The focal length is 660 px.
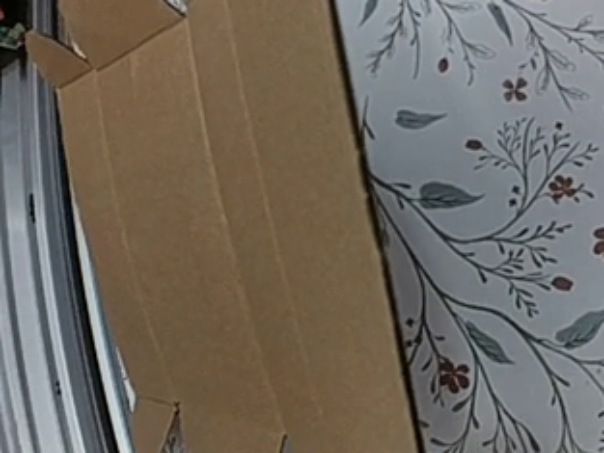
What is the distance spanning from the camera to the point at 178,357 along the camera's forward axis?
0.33m

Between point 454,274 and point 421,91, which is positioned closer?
point 454,274

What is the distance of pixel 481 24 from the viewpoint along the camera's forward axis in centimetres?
33.5

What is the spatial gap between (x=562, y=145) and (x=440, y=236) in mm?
75

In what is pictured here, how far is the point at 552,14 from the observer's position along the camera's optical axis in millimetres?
319

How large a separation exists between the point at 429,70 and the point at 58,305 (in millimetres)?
272

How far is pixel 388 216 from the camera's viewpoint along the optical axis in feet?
1.08

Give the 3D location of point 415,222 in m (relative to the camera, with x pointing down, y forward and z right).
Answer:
(-0.002, 0.324, 0.056)

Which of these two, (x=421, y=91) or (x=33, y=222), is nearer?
(x=421, y=91)

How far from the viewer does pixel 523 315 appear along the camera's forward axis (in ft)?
0.96

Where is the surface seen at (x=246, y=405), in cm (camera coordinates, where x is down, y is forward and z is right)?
(8.4, 30.4, -2.8)

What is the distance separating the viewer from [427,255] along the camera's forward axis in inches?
12.50

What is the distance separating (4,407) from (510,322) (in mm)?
332

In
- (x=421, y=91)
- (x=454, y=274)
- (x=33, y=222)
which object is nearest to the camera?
(x=454, y=274)

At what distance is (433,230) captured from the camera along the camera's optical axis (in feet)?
1.05

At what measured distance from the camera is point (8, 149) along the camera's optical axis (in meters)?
0.47

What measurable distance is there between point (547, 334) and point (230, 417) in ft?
0.51

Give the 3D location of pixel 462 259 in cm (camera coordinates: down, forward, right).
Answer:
(1.6, 31.0, 7.7)

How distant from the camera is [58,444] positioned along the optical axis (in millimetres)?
386

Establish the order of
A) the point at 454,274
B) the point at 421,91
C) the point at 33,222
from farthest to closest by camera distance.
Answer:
1. the point at 33,222
2. the point at 421,91
3. the point at 454,274

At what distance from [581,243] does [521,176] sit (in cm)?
4.5

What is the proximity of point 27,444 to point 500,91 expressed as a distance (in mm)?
363
